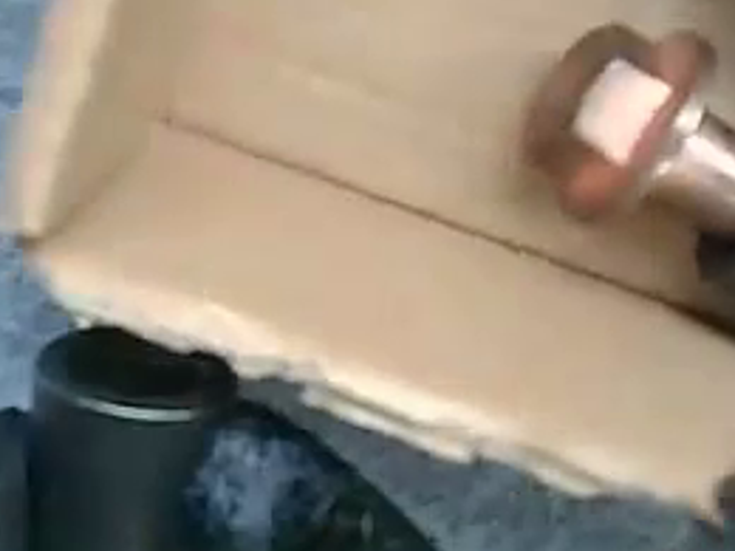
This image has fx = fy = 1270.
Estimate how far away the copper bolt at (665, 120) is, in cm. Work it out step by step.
Actual span ≈ 1.6 cm
Opposite edges: (656, 201), (676, 33)
Apparent span = √((676 − 656)² + (201 − 33)²) = 169 px
Distance from the camera = focal length × actual span / apparent span = 1270 × 1.6 / 169 = 12.0 cm
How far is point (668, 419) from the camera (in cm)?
10.6
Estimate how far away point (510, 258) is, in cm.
13.5
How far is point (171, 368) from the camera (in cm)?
11.2
